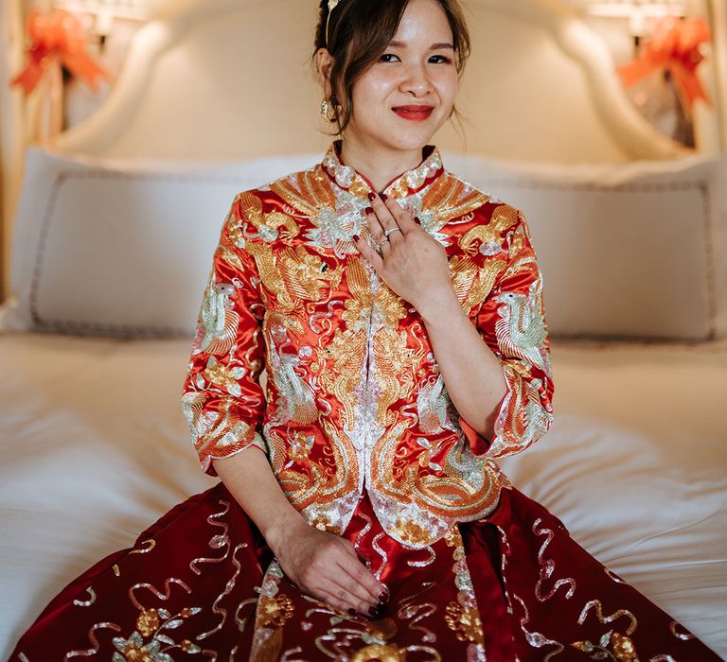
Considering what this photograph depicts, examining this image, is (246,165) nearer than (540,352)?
No

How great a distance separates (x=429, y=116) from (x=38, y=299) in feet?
5.18

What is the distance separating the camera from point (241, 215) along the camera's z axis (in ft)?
4.02

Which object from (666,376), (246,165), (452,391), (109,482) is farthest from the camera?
(246,165)

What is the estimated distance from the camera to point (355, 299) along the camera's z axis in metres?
1.17

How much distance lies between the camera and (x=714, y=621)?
110 centimetres

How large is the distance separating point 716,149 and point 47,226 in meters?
2.02

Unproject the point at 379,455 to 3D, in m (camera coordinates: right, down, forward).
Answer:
(0.02, 0.16, 1.15)

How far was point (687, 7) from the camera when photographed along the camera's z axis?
282 centimetres

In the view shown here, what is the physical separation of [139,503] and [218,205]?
3.75 feet

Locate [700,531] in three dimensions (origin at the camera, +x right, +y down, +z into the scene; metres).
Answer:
(0.52, 0.31, 1.36)

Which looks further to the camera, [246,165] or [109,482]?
[246,165]

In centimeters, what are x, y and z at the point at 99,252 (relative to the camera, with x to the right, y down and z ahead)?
(-71, -21, 238)

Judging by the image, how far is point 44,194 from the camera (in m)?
2.47

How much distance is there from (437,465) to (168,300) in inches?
54.4

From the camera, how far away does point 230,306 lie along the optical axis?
47.4 inches

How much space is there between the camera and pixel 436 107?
1.17 metres

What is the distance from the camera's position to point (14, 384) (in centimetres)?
197

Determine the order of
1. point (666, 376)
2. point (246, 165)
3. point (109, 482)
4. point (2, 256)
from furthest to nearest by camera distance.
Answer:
point (2, 256)
point (246, 165)
point (666, 376)
point (109, 482)

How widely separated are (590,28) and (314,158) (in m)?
1.04

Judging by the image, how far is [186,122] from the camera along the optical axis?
2.86 metres

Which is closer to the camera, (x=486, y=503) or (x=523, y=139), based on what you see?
(x=486, y=503)

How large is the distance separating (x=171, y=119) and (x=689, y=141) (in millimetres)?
1655
